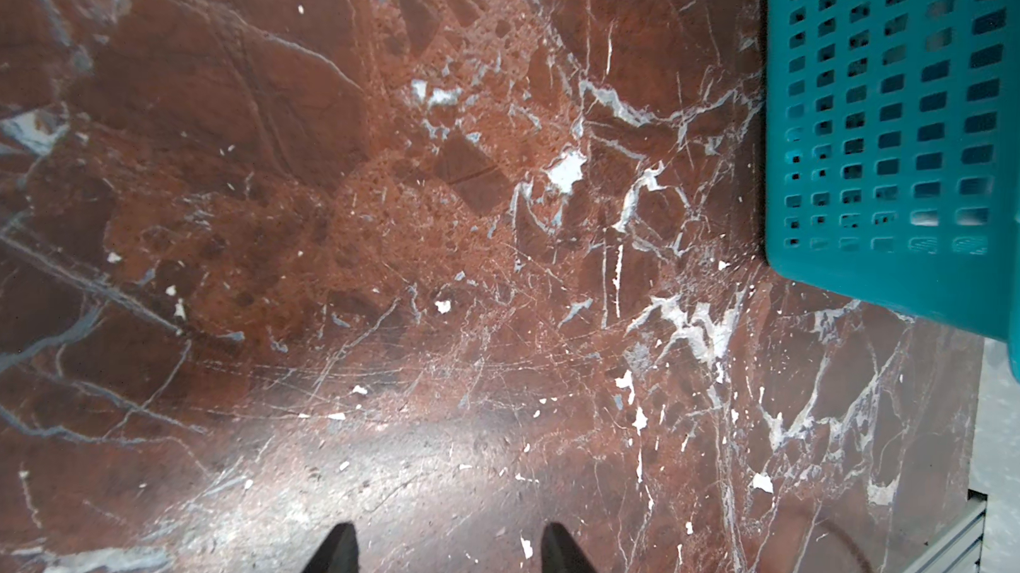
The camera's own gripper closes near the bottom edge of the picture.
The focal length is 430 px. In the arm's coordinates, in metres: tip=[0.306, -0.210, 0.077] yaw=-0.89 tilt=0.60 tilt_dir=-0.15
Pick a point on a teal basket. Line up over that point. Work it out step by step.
Teal basket: at (913, 23)
Going straight down, the gripper lands at: (361, 444)
Offset right in the picture ≈ 0.223 m
Offset up in the picture ≈ 0.156 m
Picture right, in the arm's axes = (cos(yaw), sin(yaw)) = (cos(-0.89), sin(-0.89)) = (0.629, -0.777)
Picture up, in the arm's axes = (-sin(yaw), cos(yaw)) = (0.777, 0.629)
Move = offset right × picture right + offset up × picture up = 0.223 × (0.629, -0.777) + 0.156 × (0.777, 0.629) = (0.261, -0.075) m
Goal = tip + move = (0.306, -0.210) + (0.261, -0.075) = (0.567, -0.285) m
Distance to move = √(0.261² + (-0.075)²) = 0.272 m
Lined up before the move (within 0.02 m)? 0.272 ≥ 0.02, so no
